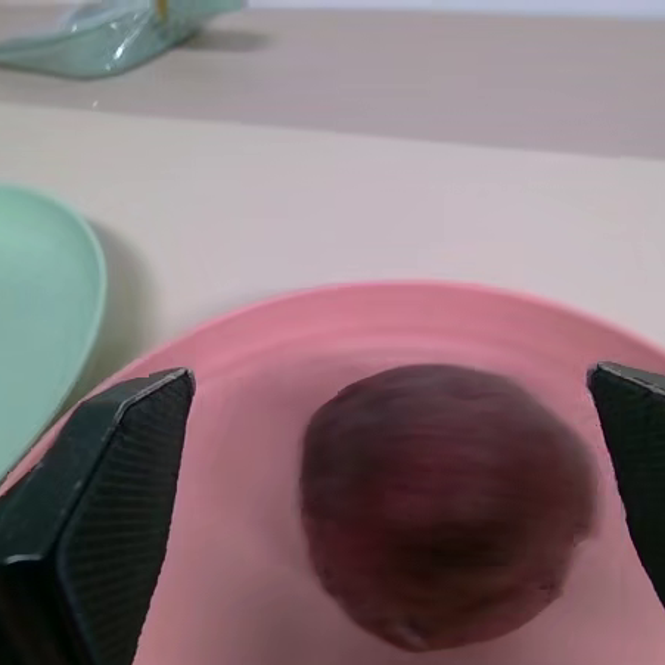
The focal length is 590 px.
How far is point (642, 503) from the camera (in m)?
0.086
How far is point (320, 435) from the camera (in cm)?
11.4
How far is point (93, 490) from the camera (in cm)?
6.4
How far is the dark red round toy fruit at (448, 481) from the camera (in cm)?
11.2
